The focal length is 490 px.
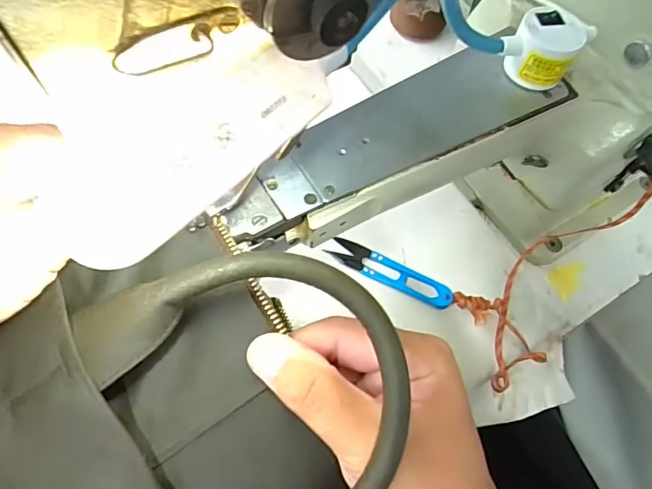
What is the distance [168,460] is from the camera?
0.202 metres

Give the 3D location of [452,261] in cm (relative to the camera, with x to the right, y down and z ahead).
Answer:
(9.8, 1.3, 37.7)

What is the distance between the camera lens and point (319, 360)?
0.195 metres

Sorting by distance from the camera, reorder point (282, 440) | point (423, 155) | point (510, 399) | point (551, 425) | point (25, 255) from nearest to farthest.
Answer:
1. point (25, 255)
2. point (282, 440)
3. point (423, 155)
4. point (510, 399)
5. point (551, 425)

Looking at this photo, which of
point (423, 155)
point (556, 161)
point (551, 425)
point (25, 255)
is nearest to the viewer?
point (25, 255)

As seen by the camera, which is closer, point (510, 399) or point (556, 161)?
point (556, 161)

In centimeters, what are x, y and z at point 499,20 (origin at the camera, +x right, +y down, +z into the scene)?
(12.1, -15.6, 33.5)

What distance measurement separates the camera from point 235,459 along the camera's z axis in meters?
0.202

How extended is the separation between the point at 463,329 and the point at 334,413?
19.3cm

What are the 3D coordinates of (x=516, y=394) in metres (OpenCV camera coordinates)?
(0.143, 0.112, 0.367)

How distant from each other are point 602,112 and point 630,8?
0.057 meters

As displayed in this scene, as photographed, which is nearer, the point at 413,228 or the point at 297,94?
the point at 297,94

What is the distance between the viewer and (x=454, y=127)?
0.271 metres

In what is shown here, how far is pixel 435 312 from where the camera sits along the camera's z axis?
361 mm

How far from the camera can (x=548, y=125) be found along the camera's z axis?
295mm

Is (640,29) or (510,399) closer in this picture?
(640,29)

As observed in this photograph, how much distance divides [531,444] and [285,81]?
0.447 meters

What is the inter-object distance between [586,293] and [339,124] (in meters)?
0.263

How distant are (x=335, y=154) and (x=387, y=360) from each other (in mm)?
120

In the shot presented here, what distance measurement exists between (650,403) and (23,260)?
66.0cm

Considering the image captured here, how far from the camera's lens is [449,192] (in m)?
0.403

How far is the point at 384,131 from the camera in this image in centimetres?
26.5

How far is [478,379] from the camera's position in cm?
34.6
